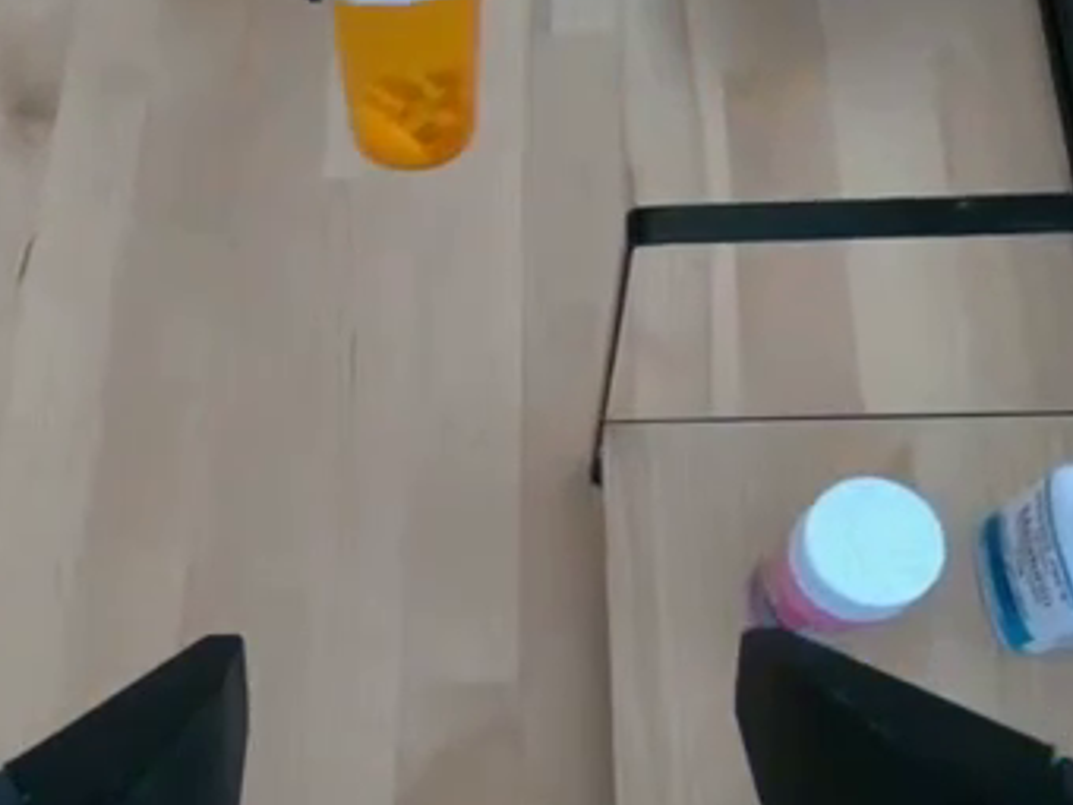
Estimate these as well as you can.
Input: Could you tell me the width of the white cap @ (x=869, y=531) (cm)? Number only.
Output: 4.0
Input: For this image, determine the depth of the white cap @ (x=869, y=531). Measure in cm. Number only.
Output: 28.6
